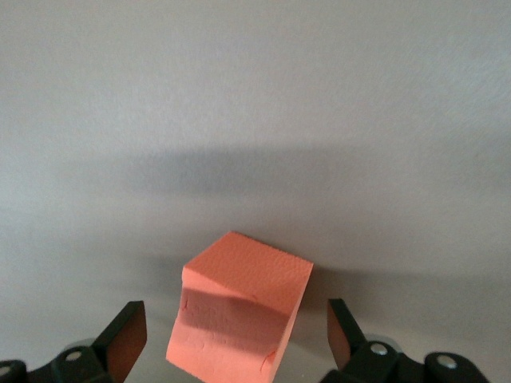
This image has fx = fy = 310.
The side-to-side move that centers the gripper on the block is 0.4 cm to the right.
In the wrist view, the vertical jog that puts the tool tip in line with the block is 1.3 cm up.
